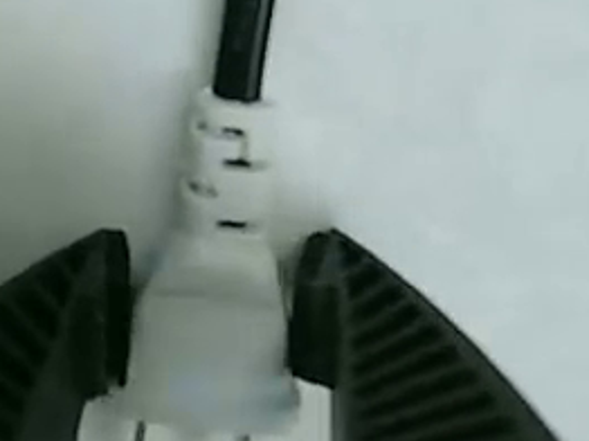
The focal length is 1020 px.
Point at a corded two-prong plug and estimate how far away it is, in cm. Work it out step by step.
Pixel: (210, 316)
Edges: (205, 433), (252, 104)
Apparent size = sqrt((252 - 205)**2 + (433 - 104)**2) = 332 px
True size ~ 4.0 cm
Depth = focal length * true size / apparent size = 1020 * 4.0 / 332 = 12.3 cm
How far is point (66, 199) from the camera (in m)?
0.121
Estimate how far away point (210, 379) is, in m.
0.119
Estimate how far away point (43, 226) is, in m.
0.123
